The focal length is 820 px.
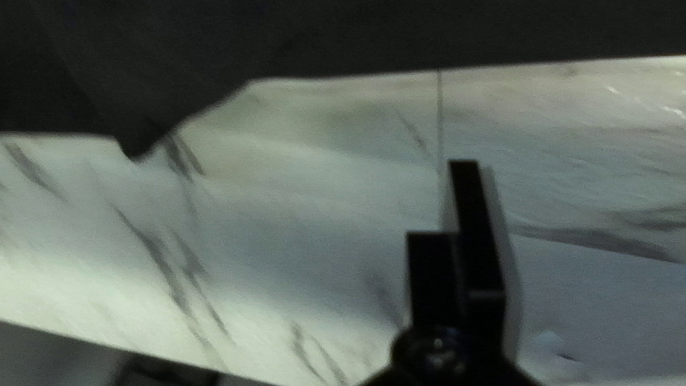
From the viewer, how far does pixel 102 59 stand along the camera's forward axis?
0.802 ft

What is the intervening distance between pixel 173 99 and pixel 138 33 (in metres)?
0.022

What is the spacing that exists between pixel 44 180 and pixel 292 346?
13.3cm

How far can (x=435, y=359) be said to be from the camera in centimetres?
10.1

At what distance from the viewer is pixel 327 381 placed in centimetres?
40.4

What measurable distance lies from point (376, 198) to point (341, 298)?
71mm

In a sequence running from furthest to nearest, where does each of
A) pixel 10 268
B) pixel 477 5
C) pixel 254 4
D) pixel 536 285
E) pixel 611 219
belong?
pixel 10 268 → pixel 536 285 → pixel 611 219 → pixel 254 4 → pixel 477 5

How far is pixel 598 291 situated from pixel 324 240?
10.3 cm

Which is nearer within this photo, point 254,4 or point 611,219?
point 254,4

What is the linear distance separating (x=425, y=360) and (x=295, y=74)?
0.484ft

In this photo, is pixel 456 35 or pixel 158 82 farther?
pixel 158 82

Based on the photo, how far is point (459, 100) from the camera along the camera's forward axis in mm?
241

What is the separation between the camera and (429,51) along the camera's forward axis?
8.43 inches

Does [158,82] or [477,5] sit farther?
[158,82]

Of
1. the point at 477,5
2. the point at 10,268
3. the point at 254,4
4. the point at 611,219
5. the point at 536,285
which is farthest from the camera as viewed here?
the point at 10,268

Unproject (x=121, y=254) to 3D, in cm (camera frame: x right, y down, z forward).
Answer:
(-9.9, 2.8, 37.3)

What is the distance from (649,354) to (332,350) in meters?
0.142

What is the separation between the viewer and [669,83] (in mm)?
214

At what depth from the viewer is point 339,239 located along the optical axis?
12.30 inches

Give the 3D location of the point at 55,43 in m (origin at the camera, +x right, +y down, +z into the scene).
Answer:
(-0.085, -0.044, 0.248)

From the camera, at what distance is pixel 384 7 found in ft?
0.687

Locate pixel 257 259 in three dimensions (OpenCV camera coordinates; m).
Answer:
(-0.035, 0.028, 0.341)

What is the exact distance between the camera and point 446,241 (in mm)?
125
